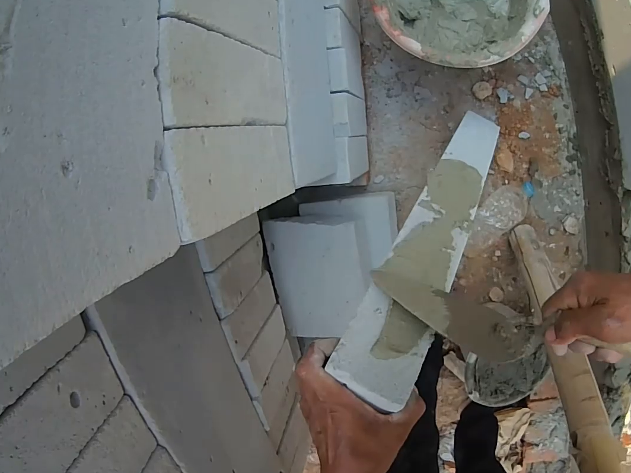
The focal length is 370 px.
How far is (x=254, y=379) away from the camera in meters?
0.56

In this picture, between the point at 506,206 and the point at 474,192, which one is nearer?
the point at 474,192

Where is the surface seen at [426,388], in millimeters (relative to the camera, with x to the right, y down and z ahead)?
(229, 321, 696)

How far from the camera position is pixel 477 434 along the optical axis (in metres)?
0.78

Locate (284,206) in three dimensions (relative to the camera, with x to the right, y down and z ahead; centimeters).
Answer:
(-7.8, -7.4, 89.7)

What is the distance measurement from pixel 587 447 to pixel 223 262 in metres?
0.57

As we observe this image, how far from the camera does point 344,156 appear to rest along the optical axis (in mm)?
575

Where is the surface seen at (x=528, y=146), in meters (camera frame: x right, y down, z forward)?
(0.466, -0.214, 0.700)

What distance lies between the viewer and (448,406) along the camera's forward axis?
93.9 centimetres

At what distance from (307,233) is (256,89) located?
1.443 ft

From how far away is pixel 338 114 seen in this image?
556 mm

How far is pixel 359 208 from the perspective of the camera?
2.446 feet

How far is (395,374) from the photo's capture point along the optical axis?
11.25 inches

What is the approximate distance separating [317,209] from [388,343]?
0.51 m

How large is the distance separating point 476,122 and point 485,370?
0.55 meters

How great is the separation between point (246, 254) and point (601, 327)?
515 mm

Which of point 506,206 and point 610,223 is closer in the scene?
point 610,223

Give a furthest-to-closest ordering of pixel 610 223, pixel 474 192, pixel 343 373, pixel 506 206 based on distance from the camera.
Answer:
pixel 506 206
pixel 610 223
pixel 474 192
pixel 343 373

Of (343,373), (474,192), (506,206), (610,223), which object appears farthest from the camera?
(506,206)

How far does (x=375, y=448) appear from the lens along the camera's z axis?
26.5cm

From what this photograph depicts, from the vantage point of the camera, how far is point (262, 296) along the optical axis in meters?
0.65

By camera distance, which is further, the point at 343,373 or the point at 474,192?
the point at 474,192

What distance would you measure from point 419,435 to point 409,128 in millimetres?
631
